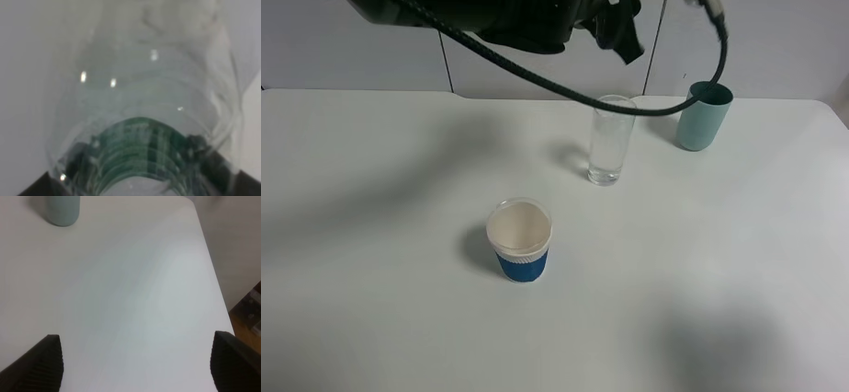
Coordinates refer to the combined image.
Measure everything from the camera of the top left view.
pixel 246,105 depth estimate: 0.363 m.
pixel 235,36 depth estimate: 0.356 m.
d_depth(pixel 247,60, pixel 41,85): 0.072 m.
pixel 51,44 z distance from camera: 0.287 m.
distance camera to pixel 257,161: 0.324 m.
